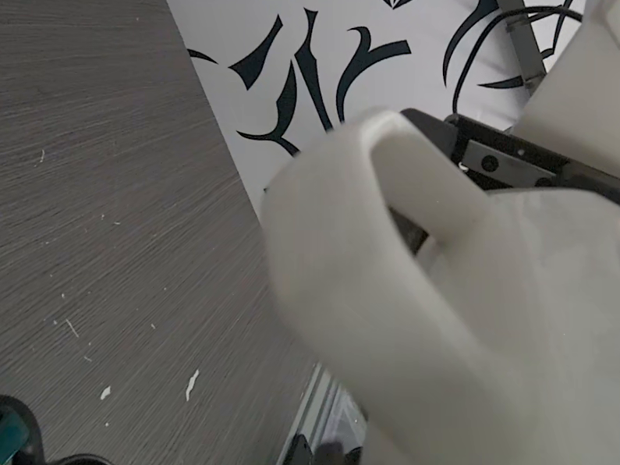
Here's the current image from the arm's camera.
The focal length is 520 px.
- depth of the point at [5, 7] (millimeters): 478
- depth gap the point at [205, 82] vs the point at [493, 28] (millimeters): 113
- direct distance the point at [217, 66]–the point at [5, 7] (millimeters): 374
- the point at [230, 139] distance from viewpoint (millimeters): 859
